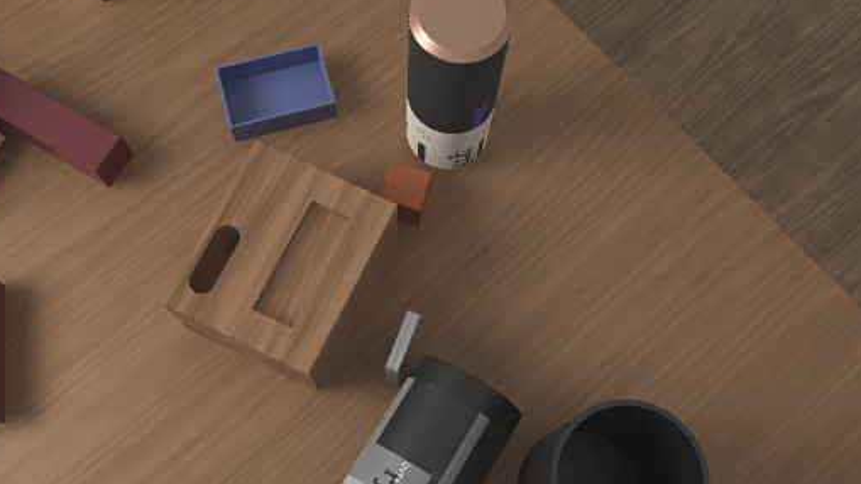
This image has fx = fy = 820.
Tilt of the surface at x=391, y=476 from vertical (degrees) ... 70
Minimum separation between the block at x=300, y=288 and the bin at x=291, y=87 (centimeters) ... 3
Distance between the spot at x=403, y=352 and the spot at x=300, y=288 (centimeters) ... 7
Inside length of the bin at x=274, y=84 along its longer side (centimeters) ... 7
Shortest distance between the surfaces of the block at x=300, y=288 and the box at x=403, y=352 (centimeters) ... 3
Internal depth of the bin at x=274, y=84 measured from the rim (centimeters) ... 2
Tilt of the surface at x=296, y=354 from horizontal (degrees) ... 1
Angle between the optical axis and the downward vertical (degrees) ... 20
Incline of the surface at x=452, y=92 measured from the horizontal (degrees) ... 90
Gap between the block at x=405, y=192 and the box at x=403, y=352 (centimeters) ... 7
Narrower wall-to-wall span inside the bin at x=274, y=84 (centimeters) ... 4
